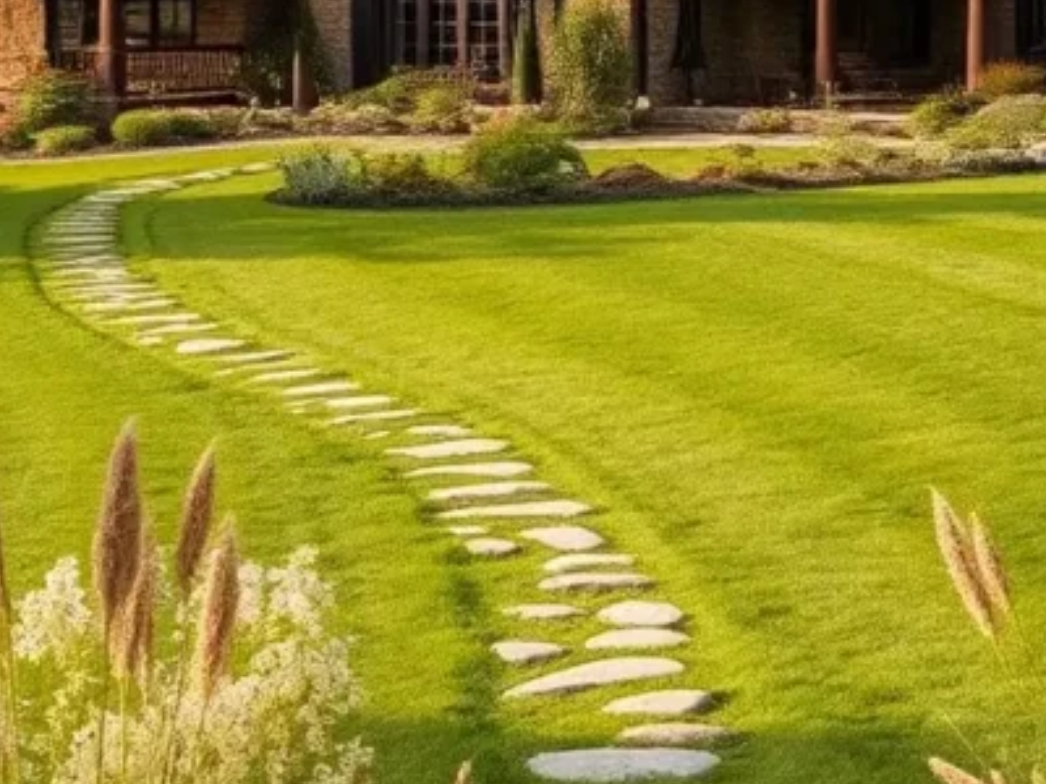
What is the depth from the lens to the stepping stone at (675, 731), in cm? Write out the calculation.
Opposite edges: (616, 729), (737, 734)
Actual size across the line of sight ≈ 30.7 cm
Apparent size = √((737 − 616)² + (734 − 729)²) = 121 px
Focal length ≈ 2600 px
Distance from the camera = focal length × actual size / apparent size = 2600 × 30.7 / 121 = 659.7 cm
